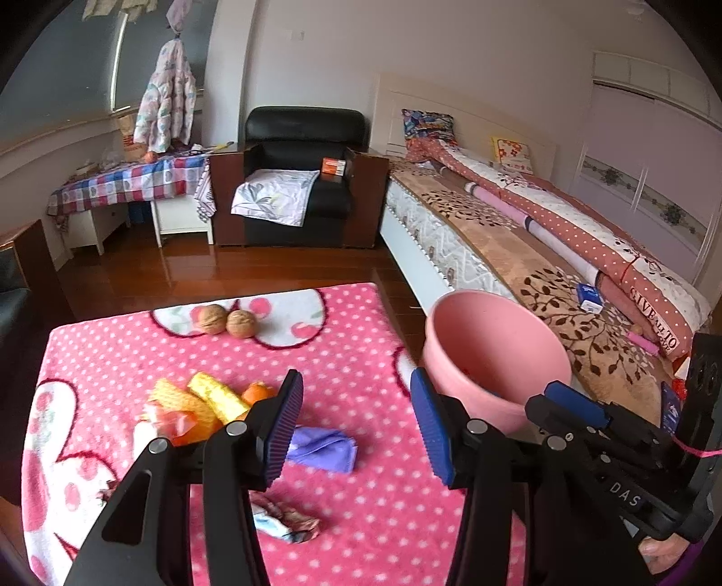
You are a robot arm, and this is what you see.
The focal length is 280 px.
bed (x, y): (541, 253)
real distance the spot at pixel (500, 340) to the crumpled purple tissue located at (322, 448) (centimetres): 36.1
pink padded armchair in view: N.
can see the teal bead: N.
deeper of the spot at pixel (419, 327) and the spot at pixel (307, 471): spot at pixel (419, 327)
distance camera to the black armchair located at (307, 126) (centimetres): 151.3
